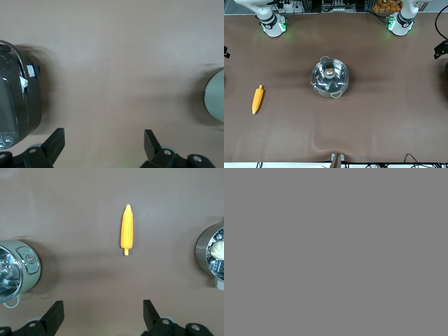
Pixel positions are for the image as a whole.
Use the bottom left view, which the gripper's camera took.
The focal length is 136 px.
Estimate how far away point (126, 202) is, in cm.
56.4
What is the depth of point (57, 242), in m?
0.608
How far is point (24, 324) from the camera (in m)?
0.684
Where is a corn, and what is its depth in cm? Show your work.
Position in the image: (126, 230)
Edge pixels: (126, 205), (126, 255)
Span in pixels = 255 - 205 = 50 px
Actual span ≈ 20.8 cm
Depth = focal length × actual span / span in pixels = 136 × 20.8 / 50 = 56.6 cm
